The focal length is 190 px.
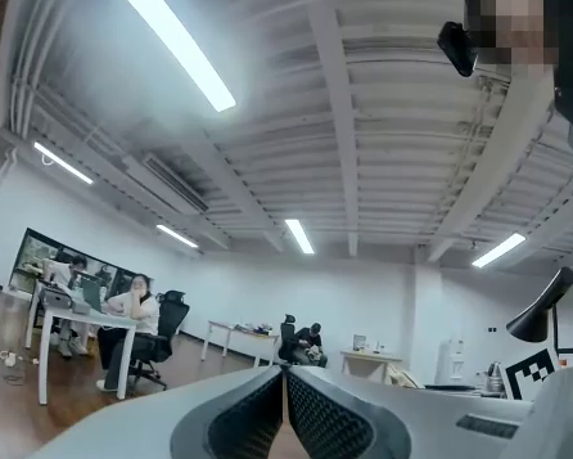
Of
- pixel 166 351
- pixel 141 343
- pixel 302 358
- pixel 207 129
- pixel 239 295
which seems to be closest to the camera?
pixel 141 343

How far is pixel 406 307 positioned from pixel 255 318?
319.5cm

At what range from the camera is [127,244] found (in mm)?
3979

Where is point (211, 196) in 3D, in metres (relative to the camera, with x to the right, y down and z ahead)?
(-1.351, -0.630, 3.457)

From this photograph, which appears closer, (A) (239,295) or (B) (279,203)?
(B) (279,203)

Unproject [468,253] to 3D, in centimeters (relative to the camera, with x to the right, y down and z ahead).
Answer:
(377.7, 34.3, 318.0)

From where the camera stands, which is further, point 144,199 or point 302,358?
point 144,199

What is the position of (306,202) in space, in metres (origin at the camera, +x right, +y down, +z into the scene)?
(0.316, -0.436, 3.153)

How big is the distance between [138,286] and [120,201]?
327.0cm

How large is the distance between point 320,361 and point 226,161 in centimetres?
351.5

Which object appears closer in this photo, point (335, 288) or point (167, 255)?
point (335, 288)

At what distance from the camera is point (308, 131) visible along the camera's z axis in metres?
2.003

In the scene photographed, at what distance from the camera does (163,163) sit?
2.526 m

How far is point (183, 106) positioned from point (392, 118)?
82.65 inches

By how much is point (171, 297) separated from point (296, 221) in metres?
1.792

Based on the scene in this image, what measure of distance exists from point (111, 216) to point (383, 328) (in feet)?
20.568

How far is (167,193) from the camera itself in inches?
116.15

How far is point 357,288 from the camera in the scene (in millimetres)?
3655

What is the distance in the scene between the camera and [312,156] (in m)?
2.297

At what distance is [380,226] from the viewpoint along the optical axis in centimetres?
327.9

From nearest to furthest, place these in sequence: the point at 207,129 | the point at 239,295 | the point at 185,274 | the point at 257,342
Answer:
the point at 207,129 < the point at 257,342 < the point at 239,295 < the point at 185,274

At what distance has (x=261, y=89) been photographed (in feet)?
5.460

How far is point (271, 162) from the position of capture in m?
2.518
